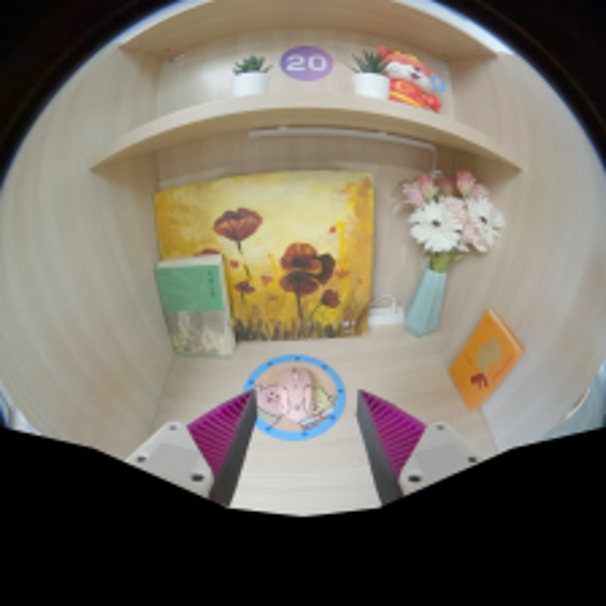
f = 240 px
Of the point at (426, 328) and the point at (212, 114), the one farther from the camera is the point at (426, 328).
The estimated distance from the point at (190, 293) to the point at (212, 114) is 387 mm.
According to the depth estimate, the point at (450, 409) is 408 mm from the camera.
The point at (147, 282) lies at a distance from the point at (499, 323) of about 744 mm.
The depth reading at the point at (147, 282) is 441 mm.
